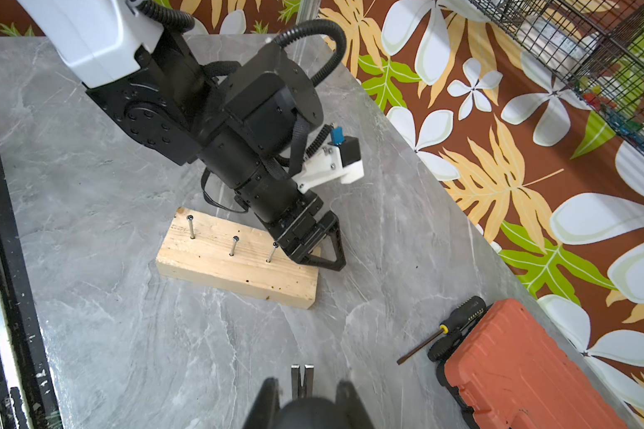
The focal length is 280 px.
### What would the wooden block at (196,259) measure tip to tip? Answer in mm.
about 200 mm

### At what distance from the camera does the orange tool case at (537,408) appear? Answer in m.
about 0.367 m

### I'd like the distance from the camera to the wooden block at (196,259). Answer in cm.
about 34.6 cm

